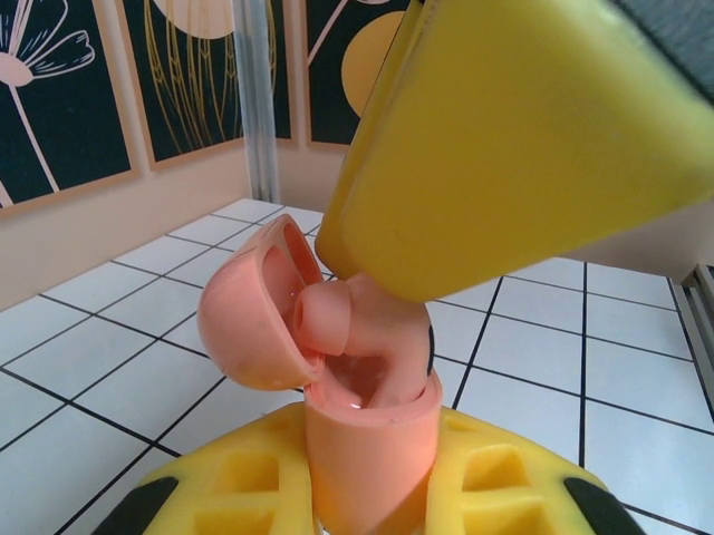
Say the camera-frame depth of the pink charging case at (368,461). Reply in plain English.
The estimated depth of the pink charging case at (368,461) from the camera is 6.5 cm.
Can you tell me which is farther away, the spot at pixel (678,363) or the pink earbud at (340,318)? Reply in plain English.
Between the pink earbud at (340,318) and the spot at pixel (678,363), the one that lies farther from the camera is the spot at pixel (678,363).
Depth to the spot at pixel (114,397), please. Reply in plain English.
Looking through the camera, the spot at pixel (114,397) is about 38.1 cm away.
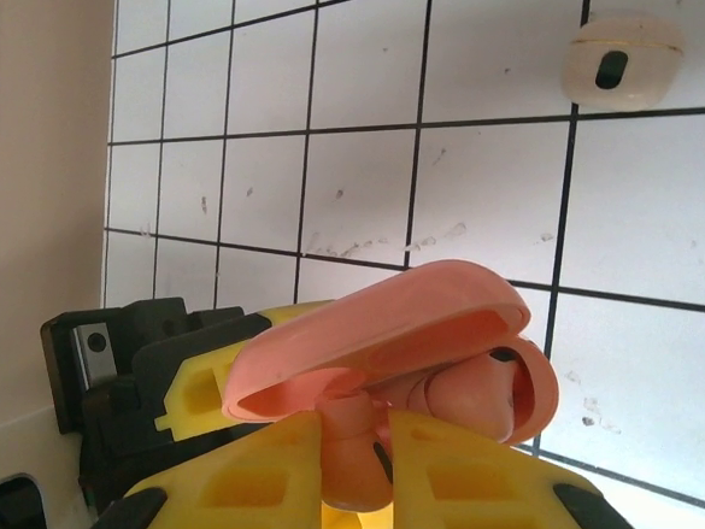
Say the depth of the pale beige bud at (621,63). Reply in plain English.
The estimated depth of the pale beige bud at (621,63) from the camera is 24.0 cm.
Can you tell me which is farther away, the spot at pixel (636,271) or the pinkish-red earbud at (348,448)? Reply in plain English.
Between the pinkish-red earbud at (348,448) and the spot at pixel (636,271), the one that lies farther from the camera is the spot at pixel (636,271).
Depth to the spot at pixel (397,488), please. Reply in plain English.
Looking through the camera, the spot at pixel (397,488) is about 6.4 cm away.
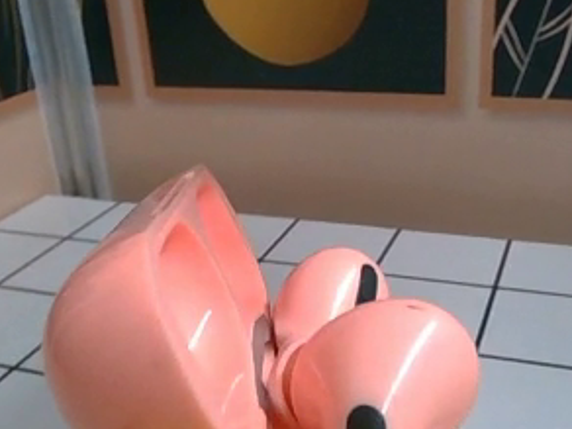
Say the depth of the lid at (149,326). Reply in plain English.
The estimated depth of the lid at (149,326) from the camera is 5.9 cm.
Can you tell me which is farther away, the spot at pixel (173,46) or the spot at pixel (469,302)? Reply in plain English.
Between the spot at pixel (469,302) and the spot at pixel (173,46), the one that lies farther from the camera is the spot at pixel (173,46).
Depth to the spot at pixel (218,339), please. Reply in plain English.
Looking through the camera, the spot at pixel (218,339) is about 6.9 cm away.
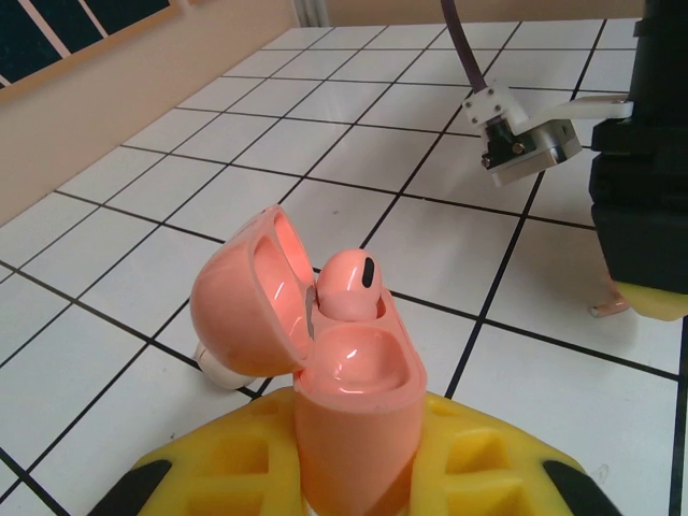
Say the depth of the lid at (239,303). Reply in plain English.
The estimated depth of the lid at (239,303) from the camera is 5.8 cm.
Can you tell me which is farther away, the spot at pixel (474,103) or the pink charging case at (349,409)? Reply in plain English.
Between the pink charging case at (349,409) and the spot at pixel (474,103), the one that lies farther from the camera is the spot at pixel (474,103).
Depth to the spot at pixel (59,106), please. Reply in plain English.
Looking through the camera, the spot at pixel (59,106) is about 48.2 cm away.
